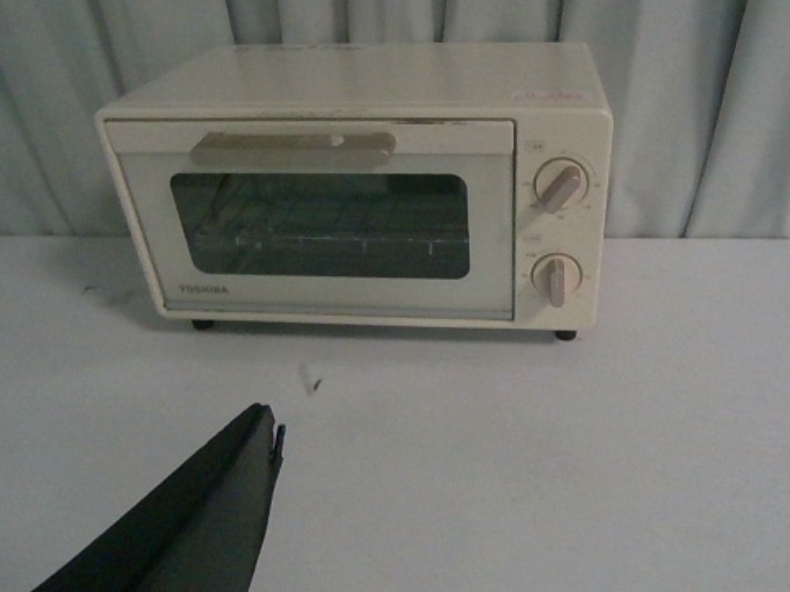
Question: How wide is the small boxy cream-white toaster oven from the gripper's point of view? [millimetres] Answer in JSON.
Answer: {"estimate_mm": 217}

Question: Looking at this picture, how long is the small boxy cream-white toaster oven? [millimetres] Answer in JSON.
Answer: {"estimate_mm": 321}

